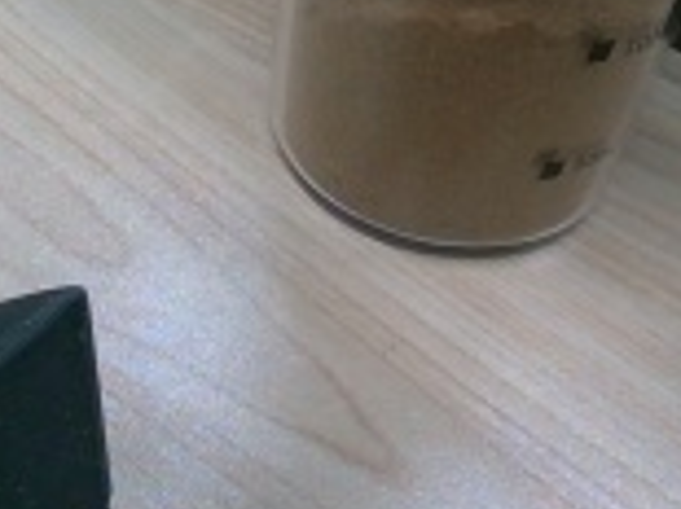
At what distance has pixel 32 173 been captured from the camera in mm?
107

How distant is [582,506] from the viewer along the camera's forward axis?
0.09 meters

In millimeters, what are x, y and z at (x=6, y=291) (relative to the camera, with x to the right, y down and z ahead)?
(-32, 4, 97)

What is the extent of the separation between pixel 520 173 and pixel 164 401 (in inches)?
1.61

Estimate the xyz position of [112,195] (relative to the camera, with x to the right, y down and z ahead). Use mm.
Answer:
(-24, -6, 106)

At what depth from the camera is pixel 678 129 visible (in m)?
0.12

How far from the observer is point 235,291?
100 mm

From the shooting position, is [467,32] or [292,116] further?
[292,116]

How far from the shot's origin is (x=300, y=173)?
10.9 centimetres

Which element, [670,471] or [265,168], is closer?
[670,471]

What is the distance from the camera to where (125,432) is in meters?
0.09

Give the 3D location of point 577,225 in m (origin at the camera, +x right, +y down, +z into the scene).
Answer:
(0.028, -0.003, 0.111)

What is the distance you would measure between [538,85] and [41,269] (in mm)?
52

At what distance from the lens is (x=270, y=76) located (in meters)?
0.12

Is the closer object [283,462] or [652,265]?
[283,462]

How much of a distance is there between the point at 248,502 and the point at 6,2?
74 millimetres

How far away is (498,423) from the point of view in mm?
93

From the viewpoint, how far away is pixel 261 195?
0.11 m

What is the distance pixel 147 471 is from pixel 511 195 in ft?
0.14

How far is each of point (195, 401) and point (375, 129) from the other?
1.25 inches

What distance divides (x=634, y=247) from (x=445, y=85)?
0.117 ft
